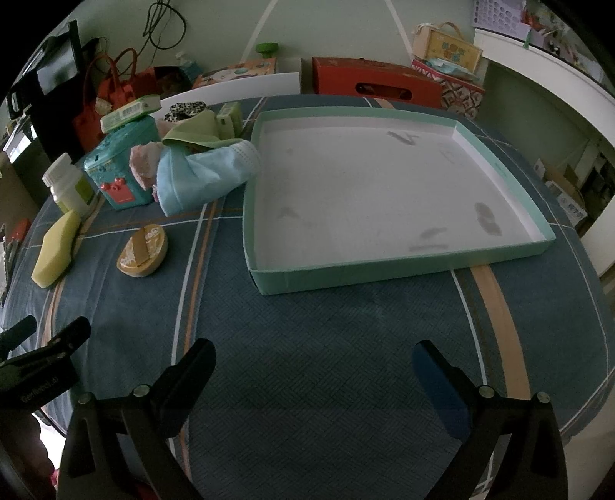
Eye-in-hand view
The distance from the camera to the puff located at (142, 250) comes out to 15.4 cm.
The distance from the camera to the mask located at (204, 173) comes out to 14.1 cm.
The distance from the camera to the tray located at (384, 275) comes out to 14.8 cm.
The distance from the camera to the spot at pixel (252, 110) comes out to 32.4 cm.
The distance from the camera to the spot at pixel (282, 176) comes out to 21.1 cm.
